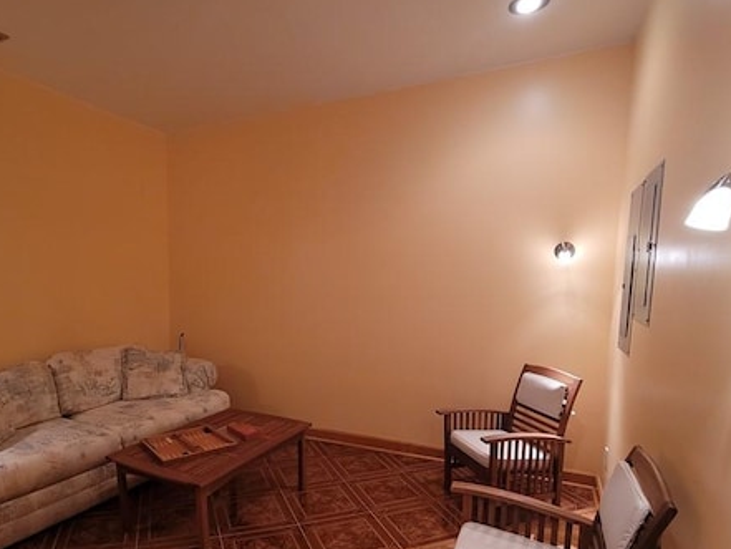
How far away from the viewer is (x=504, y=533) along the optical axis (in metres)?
1.79

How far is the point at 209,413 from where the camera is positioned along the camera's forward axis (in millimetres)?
3240

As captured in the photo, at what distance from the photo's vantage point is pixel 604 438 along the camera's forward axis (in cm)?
313

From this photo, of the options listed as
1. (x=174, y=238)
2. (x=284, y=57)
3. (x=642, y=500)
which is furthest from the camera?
(x=174, y=238)

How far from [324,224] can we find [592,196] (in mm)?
2021

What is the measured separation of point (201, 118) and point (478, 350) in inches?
128

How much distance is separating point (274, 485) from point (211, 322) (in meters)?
1.96

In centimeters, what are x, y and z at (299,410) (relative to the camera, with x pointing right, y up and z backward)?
(-64, -129, -395)

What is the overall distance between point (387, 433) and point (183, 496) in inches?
67.7

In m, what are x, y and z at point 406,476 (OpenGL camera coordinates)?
(0.30, -1.52, -3.16)

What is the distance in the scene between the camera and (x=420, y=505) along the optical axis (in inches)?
109

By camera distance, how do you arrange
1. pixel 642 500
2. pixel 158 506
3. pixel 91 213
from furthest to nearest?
pixel 91 213
pixel 158 506
pixel 642 500

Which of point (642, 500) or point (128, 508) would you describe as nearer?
point (642, 500)

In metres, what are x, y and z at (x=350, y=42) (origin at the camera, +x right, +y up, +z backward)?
(-0.12, 1.45, -2.97)

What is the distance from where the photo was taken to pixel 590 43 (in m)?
3.17

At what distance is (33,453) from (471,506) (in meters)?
2.32

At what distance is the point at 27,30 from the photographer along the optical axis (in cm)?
261

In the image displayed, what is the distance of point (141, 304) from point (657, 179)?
4.12m

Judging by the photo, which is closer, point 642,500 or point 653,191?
point 642,500

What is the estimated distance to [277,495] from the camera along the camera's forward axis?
2.76 meters

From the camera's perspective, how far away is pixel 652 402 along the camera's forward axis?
72.1 inches

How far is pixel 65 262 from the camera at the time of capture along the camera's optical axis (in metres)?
3.42

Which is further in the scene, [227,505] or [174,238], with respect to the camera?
[174,238]
